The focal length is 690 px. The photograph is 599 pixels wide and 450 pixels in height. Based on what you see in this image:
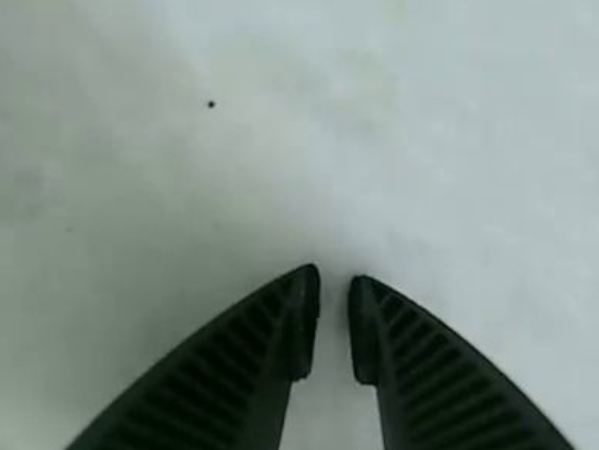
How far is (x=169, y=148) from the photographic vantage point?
5.33 inches

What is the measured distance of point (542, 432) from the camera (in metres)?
0.09

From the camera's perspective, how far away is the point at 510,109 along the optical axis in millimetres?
126

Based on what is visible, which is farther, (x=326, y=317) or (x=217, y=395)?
(x=326, y=317)

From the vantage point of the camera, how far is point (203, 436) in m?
0.10

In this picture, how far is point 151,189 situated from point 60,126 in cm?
2.0

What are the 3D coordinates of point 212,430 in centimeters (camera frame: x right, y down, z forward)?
(-1.2, 2.9, 9.8)

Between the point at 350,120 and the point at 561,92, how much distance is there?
39 millimetres

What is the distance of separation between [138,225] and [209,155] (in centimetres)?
2.1

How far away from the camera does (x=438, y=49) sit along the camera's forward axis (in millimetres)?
124

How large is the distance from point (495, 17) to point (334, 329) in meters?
0.07

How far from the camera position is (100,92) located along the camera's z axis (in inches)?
5.23

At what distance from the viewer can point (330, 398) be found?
152 mm

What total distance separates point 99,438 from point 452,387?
0.05 m

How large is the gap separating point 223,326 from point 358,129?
45mm

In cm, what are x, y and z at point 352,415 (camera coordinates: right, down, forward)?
(1.2, 4.2, 15.3)

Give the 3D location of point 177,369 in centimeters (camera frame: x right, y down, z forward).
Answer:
(-1.8, 2.1, 10.5)

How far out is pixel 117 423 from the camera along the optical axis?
0.10m

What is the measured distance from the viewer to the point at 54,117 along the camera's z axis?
5.33 inches

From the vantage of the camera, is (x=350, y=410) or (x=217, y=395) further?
(x=350, y=410)
